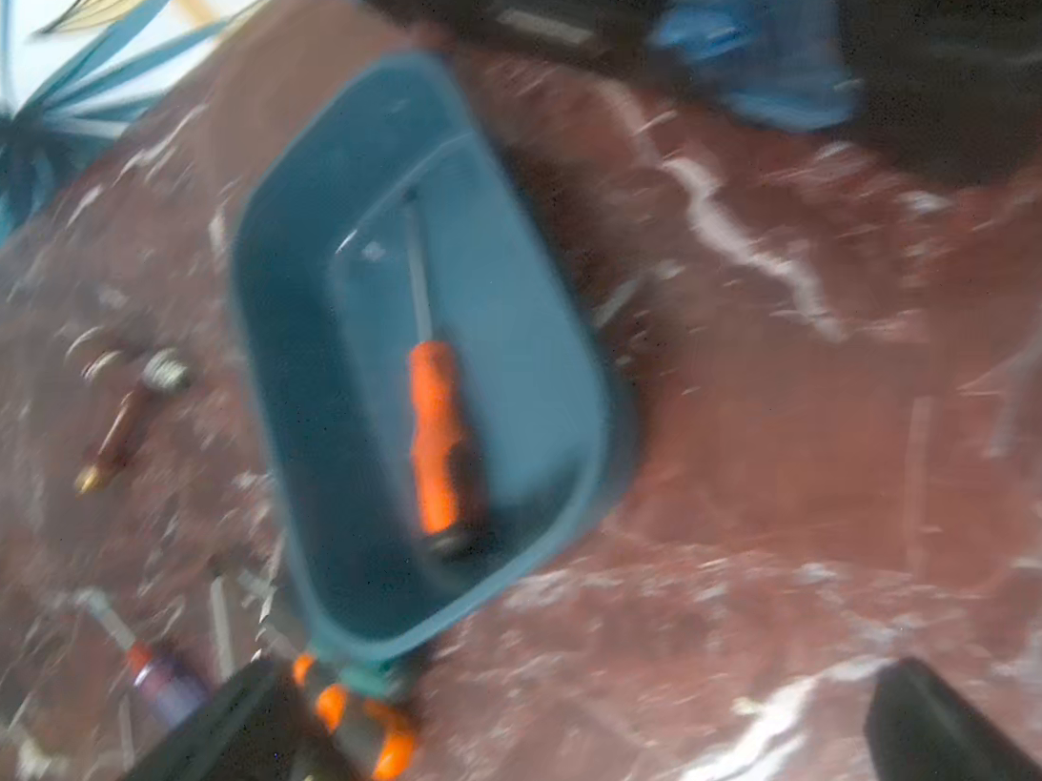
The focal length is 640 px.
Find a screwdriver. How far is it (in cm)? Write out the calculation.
Position in the image: (438, 445)
Edges: (407, 195), (455, 554)
Size in the image = sqrt((455 - 407)^2 + (554 - 195)^2) = 362 px
Physical size: about 19.6 cm
Depth = focal length * physical size / size in the image = 640 * 19.6 / 362 = 34.7 cm
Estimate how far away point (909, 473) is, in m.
0.237
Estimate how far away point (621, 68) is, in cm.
29.9
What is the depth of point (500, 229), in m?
0.347
